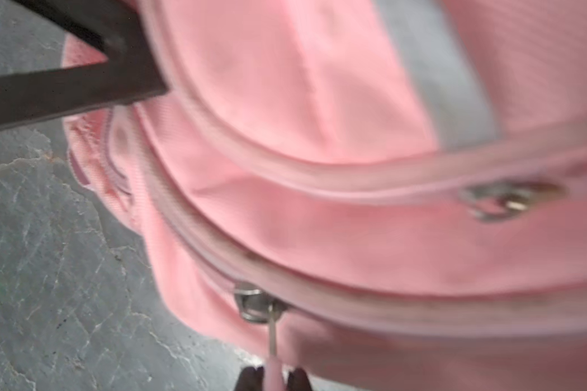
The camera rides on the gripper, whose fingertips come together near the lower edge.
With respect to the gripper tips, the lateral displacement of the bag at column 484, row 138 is 3.8 cm to the right.
